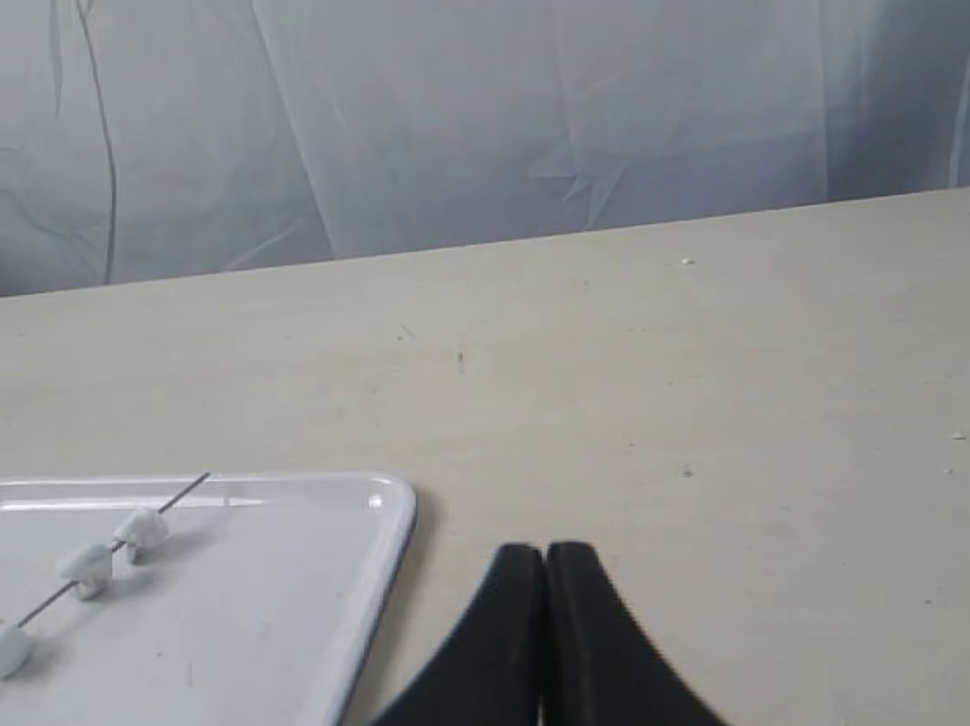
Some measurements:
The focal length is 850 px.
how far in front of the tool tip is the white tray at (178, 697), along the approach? approximately 17.3 centimetres
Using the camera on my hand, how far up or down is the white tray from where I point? 16.4 centimetres down
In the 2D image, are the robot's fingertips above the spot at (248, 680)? yes
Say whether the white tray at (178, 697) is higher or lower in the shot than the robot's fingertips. lower
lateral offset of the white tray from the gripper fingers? 14.4 centimetres left
